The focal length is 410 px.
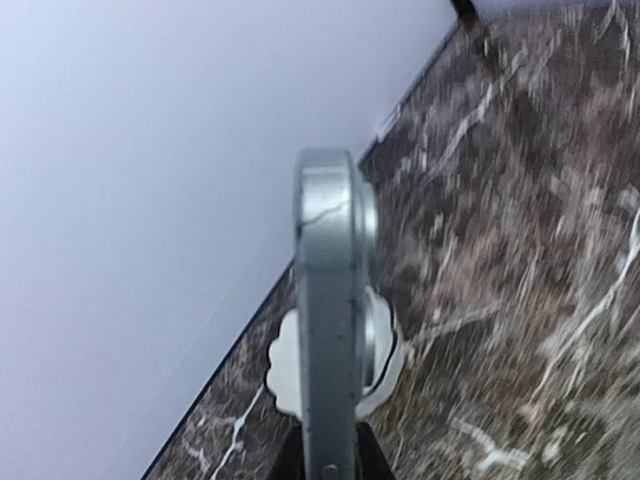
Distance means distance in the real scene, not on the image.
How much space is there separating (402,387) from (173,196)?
320mm

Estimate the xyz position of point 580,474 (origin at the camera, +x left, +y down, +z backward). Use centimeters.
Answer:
(-17.1, 15.7, -19.8)

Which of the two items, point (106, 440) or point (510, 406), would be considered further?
point (106, 440)

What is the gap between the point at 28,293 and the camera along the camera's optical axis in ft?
1.186

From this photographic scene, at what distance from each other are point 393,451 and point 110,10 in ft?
1.698

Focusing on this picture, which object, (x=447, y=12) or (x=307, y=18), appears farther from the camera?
(x=447, y=12)

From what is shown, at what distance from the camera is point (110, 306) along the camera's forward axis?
420 mm

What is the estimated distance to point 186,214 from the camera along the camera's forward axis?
0.458 metres

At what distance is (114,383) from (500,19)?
2.608ft

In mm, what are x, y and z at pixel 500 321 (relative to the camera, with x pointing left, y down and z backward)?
(-148, 68, -306)

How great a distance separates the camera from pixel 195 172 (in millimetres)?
456

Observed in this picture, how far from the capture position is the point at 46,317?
0.377 m

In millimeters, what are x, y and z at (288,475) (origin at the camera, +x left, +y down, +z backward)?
(6, 45, -68)

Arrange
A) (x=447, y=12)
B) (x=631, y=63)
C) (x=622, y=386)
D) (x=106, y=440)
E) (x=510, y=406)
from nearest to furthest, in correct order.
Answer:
(x=622, y=386) < (x=510, y=406) < (x=631, y=63) < (x=106, y=440) < (x=447, y=12)

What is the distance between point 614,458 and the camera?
189mm

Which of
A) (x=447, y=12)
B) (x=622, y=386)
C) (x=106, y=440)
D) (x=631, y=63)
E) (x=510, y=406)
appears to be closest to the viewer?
(x=622, y=386)

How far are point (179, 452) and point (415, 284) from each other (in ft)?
1.139

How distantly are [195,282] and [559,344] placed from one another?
39.8cm

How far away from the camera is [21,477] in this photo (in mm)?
366

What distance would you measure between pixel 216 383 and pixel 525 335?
36.1 cm

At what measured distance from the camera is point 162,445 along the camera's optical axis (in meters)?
0.480

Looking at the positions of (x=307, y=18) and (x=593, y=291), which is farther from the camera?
(x=307, y=18)

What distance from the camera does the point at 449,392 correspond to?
298 millimetres
